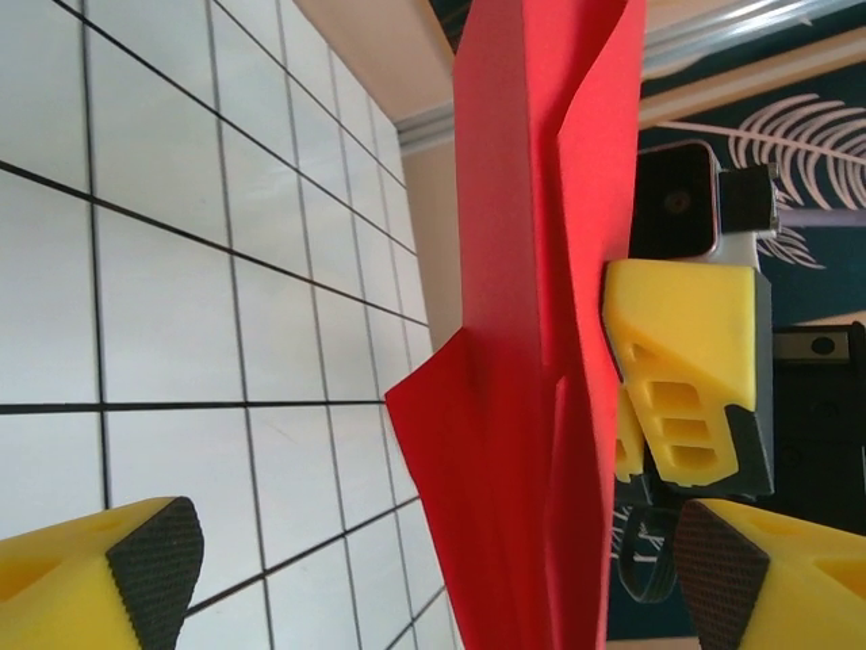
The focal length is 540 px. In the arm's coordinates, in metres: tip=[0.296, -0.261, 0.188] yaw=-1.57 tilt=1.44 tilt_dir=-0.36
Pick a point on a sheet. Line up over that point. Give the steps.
Sheet: at (527, 271)
Spot straight below the gripper: left of the image
Error right in the image ≈ -0.013 m, ignoring height (the point only appears right of the landing spot because of the viewpoint)
Error up in the image ≈ 0.043 m
Image right, in the arm's axes = (cos(yaw), sin(yaw)) = (cos(-1.57), sin(-1.57)) = (0.001, -1.000)
Image up, in the arm's axes = (-sin(yaw), cos(yaw)) = (1.000, 0.001)
Move = error right × image right + error up × image up = -0.013 × (0.001, -1.000) + 0.043 × (1.000, 0.001) = (0.043, 0.013) m
Target = tip + move = (0.296, -0.261) + (0.043, 0.013) = (0.339, -0.248) m
Distance to move = √(0.043² + 0.013²) = 0.045 m
Lined up already (within 0.02 m)? 0.045 ≥ 0.02, so no
